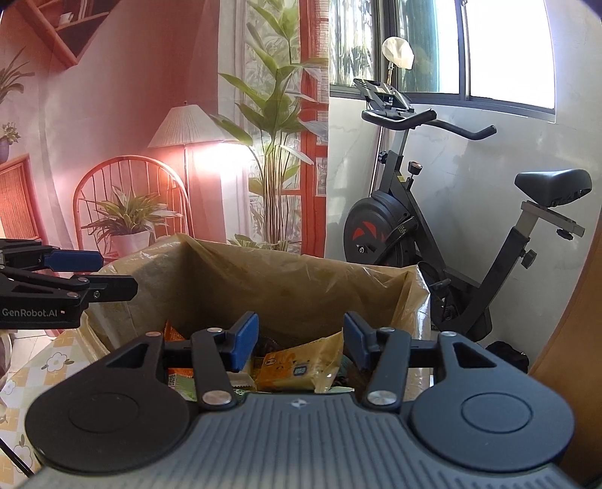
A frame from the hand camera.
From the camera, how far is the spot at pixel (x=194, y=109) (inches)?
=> Roughly 28.4 in.
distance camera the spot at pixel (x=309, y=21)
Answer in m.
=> About 0.726 m.
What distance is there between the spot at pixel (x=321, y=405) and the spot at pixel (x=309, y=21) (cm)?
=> Approximately 104.8 cm.
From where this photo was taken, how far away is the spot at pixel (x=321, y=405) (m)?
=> It's 0.054 m away.
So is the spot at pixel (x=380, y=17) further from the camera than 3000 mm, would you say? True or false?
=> false
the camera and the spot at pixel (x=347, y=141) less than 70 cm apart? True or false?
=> false
